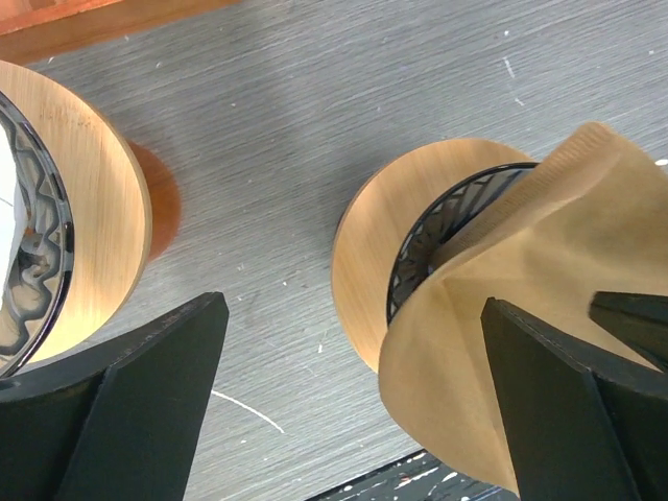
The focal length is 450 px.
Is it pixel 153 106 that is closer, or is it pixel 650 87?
pixel 153 106

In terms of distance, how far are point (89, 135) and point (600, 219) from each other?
18.5cm

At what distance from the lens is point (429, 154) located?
192 mm

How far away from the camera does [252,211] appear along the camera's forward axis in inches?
12.89

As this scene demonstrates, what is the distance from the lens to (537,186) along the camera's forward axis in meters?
0.138

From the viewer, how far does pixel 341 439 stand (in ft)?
1.181

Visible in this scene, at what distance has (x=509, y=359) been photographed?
0.121m

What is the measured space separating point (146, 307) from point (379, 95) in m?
0.226

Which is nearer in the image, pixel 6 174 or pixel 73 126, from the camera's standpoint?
pixel 6 174

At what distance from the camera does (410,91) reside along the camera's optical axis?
32.8cm

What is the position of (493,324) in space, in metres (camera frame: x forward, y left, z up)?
(0.134, -0.049, -0.022)

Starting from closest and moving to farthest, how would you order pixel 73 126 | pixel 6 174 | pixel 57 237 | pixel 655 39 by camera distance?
pixel 6 174
pixel 57 237
pixel 73 126
pixel 655 39

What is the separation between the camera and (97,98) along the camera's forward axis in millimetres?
306

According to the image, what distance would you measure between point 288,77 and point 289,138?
0.041 metres

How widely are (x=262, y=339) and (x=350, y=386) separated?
0.079 metres

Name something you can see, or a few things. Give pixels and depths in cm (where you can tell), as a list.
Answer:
- coffee filter (564, 230)
- dripper (365, 240): 19.4 cm

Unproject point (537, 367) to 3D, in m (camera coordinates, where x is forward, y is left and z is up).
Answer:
(0.102, -0.047, -0.027)

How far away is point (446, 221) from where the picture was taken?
15.1cm
